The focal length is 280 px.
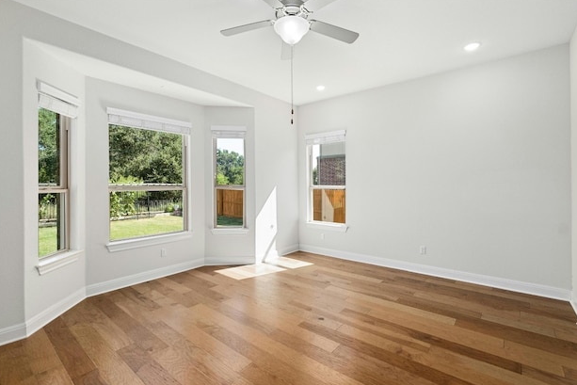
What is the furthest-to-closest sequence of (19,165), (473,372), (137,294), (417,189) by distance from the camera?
(417,189)
(137,294)
(19,165)
(473,372)

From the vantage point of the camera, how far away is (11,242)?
2379mm

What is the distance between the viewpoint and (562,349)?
87.5 inches

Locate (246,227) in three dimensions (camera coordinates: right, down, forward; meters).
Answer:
(-0.71, 0.59, 4.70)

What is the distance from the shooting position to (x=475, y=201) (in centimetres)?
366

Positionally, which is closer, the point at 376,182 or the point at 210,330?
the point at 210,330

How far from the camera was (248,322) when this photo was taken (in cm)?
268

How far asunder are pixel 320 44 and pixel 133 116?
256cm

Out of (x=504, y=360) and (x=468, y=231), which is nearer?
(x=504, y=360)

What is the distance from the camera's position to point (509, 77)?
3.41m

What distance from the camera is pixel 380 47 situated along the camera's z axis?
3165mm

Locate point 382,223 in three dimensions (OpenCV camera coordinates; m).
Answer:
(1.52, 0.50, 4.51)

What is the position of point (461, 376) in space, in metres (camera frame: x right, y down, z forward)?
(1.18, 1.26, 1.90)

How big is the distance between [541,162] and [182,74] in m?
4.42

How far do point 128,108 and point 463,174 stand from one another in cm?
452

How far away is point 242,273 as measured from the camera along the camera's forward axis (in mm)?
4168

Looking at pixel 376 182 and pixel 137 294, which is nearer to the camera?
pixel 137 294

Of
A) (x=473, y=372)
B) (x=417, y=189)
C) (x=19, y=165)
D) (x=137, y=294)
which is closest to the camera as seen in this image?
(x=473, y=372)

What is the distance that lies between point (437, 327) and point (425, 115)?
9.34 feet

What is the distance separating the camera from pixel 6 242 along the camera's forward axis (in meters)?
2.35

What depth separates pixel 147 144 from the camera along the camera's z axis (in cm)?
397

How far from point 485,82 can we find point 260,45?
9.37ft

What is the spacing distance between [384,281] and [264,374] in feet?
7.70
